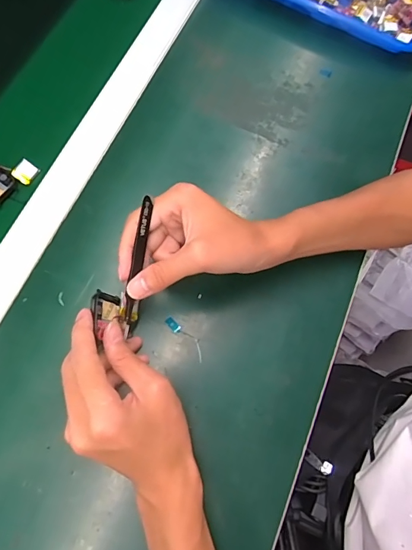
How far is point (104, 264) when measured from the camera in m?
0.403

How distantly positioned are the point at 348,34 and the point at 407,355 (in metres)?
0.847

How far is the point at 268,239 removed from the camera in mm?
344

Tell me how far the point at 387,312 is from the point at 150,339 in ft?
2.426

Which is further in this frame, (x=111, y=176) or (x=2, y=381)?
(x=111, y=176)

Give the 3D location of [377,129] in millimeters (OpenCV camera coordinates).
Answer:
(201, -171, 478)

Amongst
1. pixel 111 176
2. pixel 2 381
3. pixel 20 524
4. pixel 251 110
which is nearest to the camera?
pixel 20 524

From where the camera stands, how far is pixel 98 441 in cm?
27.1

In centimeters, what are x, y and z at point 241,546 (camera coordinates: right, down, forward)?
(2.8, 21.9, 32.8)

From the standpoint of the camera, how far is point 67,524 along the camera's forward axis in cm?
32.9

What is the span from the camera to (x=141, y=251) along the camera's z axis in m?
0.336

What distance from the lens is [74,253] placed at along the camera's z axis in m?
0.402

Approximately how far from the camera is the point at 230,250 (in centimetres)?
32.9

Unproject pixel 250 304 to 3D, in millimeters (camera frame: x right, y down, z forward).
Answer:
(44, 29, 402)

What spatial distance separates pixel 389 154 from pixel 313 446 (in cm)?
35.2

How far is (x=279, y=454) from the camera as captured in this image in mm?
359

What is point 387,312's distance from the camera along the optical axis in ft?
3.102

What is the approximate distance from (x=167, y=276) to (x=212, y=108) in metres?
0.239

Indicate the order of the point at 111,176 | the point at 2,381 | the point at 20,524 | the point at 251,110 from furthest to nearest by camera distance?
the point at 251,110
the point at 111,176
the point at 2,381
the point at 20,524

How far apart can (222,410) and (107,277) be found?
0.165 metres

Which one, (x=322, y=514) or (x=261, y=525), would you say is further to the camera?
(x=322, y=514)

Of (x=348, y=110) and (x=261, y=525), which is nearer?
(x=261, y=525)

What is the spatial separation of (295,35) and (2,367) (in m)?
0.522
